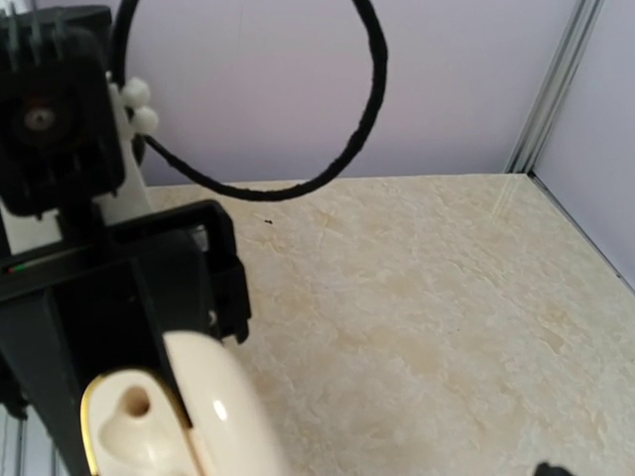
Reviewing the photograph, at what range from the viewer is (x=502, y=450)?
1.443 ft

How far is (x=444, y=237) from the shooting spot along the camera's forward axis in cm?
67.4

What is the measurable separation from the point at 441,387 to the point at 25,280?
42.9 centimetres

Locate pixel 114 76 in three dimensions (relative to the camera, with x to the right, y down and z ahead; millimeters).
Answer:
(-56, -46, 134)

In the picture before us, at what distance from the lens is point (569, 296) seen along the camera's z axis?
0.62 metres

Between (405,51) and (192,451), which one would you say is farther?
(405,51)

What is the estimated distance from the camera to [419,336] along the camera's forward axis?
53.4cm

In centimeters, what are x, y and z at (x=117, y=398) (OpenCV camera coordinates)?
(-4.5, 3.7, 10.9)

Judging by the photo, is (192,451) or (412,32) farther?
(412,32)

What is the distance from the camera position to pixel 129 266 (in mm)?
149

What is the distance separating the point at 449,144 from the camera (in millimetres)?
832

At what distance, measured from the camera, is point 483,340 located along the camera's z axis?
0.54 m

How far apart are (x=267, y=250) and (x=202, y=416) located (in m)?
0.51

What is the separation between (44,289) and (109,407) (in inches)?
2.01

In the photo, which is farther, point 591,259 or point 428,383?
point 591,259

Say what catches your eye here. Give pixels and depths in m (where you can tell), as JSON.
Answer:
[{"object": "case", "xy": [138, 426], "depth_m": 0.109}, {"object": "black cable", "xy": [367, 109]}]

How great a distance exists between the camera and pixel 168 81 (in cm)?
61.7

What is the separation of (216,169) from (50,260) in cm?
59.2
